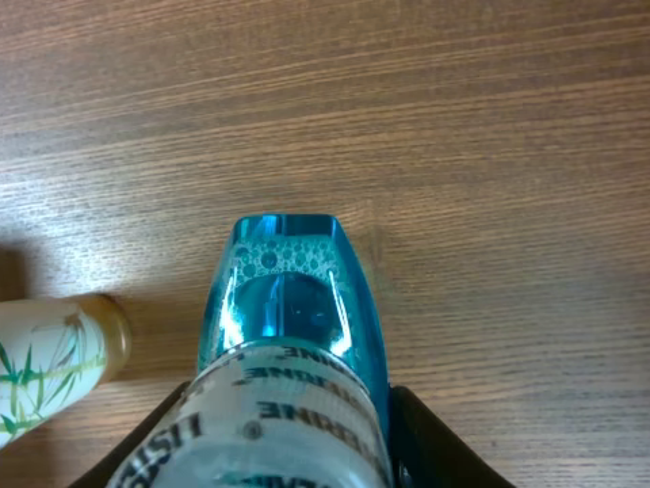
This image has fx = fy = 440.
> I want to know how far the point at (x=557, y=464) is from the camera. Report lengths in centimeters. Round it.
21 cm.
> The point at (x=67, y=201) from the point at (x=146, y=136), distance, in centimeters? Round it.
6 cm.
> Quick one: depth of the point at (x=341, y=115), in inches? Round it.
9 in.
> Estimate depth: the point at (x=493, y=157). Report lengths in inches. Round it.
8 in.
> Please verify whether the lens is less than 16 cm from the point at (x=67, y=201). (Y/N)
N.
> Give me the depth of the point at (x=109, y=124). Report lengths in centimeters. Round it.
22 cm.
